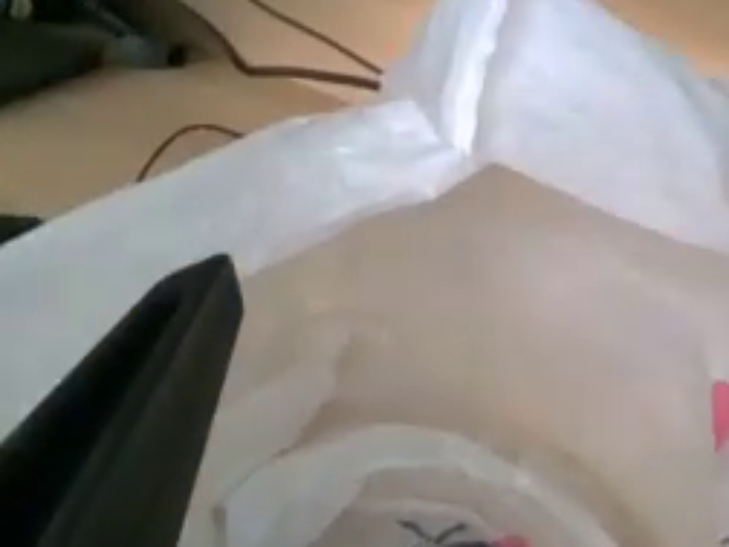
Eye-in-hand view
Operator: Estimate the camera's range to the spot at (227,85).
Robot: Approximately 0.64 m
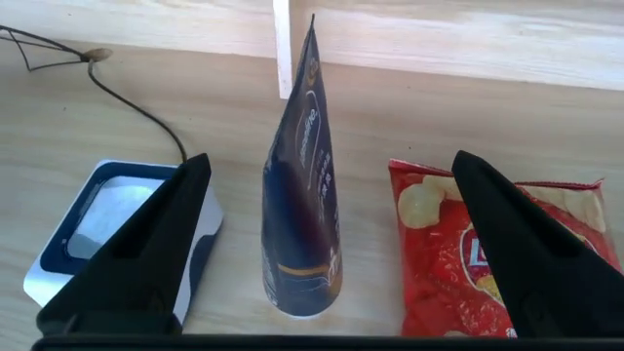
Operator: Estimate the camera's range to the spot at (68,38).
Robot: Approximately 0.52 m
